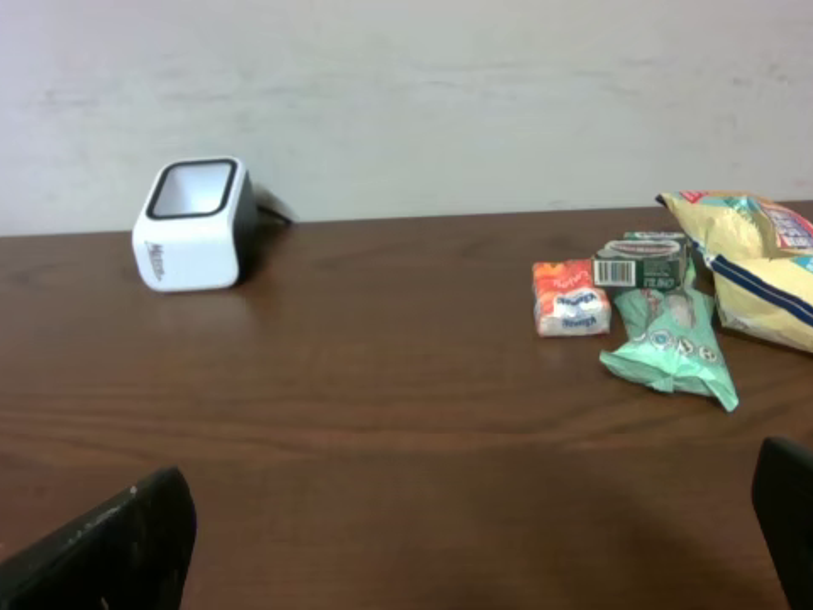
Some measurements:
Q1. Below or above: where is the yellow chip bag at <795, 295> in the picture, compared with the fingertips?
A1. The yellow chip bag at <795, 295> appears above the fingertips in the picture.

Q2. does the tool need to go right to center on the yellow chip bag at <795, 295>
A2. yes

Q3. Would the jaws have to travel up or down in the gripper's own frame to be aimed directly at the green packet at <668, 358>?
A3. To aim directly at the green packet at <668, 358>, the end effector must shift, in its own frame, down.

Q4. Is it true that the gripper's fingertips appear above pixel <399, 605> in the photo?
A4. Yes.

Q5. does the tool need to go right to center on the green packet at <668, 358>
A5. yes

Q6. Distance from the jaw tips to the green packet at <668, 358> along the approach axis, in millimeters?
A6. Still 222 mm.

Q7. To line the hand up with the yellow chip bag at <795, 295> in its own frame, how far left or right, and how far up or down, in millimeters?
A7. Move the gripper 212 mm right and 69 mm down.

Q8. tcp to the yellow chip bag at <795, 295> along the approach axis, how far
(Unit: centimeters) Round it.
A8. 25 cm from the fingertips.

